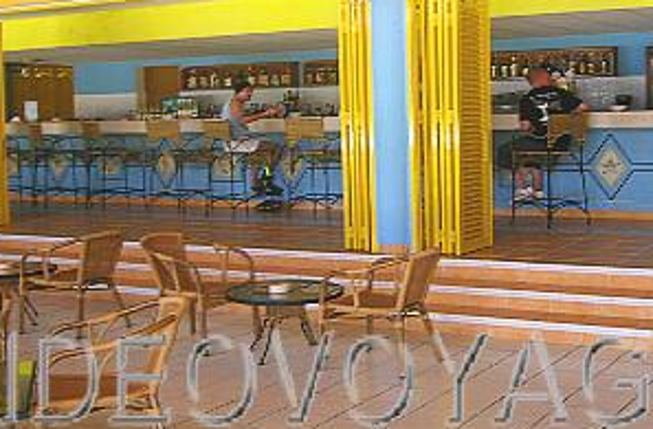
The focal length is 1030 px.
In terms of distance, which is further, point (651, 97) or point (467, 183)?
point (651, 97)

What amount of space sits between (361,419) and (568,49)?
7.31 metres

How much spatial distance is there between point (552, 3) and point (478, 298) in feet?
11.4

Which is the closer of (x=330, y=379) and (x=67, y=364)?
(x=67, y=364)

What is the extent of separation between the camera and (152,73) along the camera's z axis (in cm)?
1555

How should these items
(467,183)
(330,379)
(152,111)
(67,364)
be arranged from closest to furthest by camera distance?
(67,364)
(330,379)
(467,183)
(152,111)

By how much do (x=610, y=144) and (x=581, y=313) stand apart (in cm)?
354

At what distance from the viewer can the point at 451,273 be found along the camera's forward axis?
772cm

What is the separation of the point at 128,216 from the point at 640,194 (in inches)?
220

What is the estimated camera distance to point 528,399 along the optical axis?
545 centimetres

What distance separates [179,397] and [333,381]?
2.78 ft

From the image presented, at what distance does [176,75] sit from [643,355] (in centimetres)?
1084

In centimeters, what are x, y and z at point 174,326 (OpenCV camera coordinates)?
(-60, 44, 425)

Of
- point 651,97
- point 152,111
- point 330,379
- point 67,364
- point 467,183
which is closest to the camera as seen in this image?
point 67,364

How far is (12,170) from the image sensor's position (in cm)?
1489

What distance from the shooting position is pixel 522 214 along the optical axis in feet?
34.2

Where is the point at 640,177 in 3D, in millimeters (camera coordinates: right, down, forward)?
(3089, -360, 9855)

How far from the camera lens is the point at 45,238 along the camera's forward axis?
10.3 m

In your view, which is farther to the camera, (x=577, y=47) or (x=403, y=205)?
(x=577, y=47)

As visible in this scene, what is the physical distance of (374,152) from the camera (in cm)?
838

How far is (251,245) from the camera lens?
901cm

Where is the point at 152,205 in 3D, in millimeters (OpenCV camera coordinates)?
(-2094, -121, 12886)

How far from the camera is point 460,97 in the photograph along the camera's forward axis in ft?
26.2
